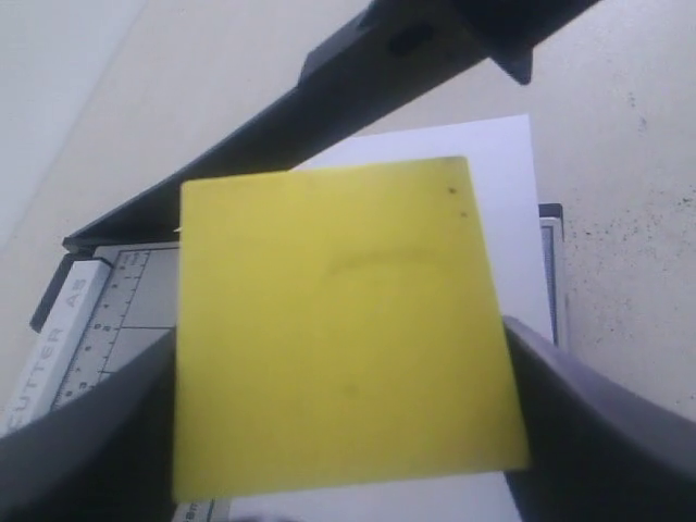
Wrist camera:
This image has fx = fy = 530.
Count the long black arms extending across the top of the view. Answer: There is one long black arm.
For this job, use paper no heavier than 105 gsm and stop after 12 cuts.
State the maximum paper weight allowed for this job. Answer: 105 gsm
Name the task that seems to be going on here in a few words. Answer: Using a paper cutter
Measure the straight-line distance from the spot at 344,326 to point 431,72. Answer: About 8.2 centimetres
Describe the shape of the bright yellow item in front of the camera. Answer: It looks roughly square.
